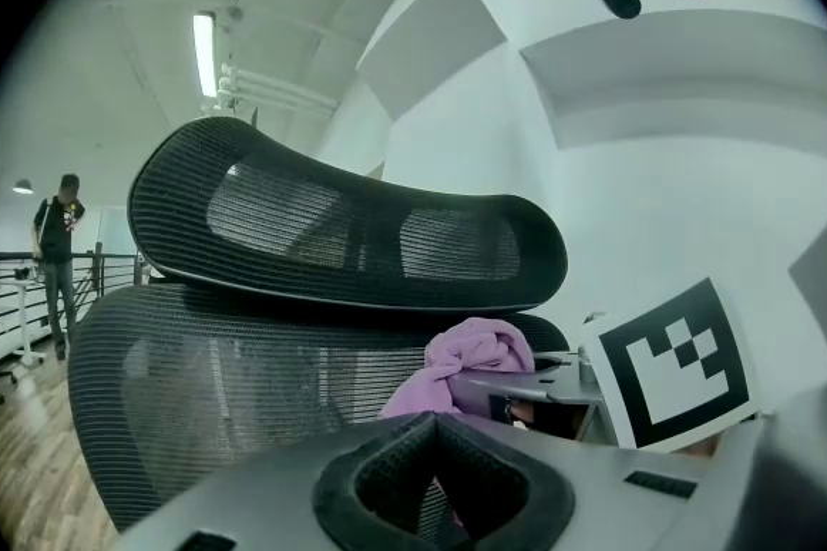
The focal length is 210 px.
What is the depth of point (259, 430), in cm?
12.5
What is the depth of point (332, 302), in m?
0.144
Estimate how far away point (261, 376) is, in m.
0.133
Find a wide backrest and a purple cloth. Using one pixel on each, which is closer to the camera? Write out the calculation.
Wide backrest: at (268, 210), depth ≈ 11.9 cm
Purple cloth: at (480, 343), depth ≈ 17.2 cm
Depths: 11.9 < 17.2
Answer: wide backrest
